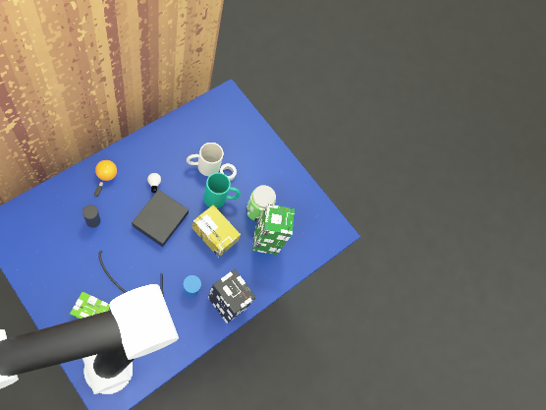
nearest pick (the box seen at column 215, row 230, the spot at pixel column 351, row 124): box seen at column 215, row 230
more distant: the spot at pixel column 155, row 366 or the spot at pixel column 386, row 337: spot at pixel column 386, row 337
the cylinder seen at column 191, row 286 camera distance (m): 1.39
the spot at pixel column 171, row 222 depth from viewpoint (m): 1.46
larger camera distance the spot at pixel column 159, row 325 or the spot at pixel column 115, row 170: spot at pixel column 115, row 170
